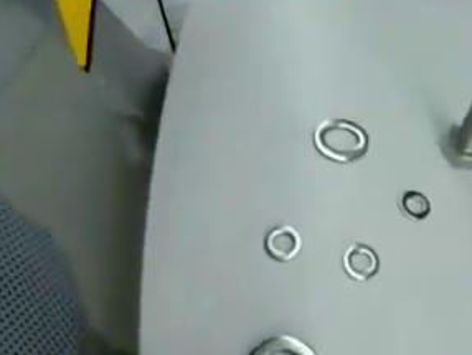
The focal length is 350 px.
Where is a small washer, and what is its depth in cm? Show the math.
Location: (337, 124)
Edge pixels: (314, 141), (367, 141)
Apparent size = 367 - 314 = 53 px
Physical size ≈ 3.5 cm
Depth = focal length * physical size / apparent size = 350 * 3.5 / 53 = 23.1 cm
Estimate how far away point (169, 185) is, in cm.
20.5
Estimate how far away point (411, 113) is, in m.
0.229
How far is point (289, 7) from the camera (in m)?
0.307
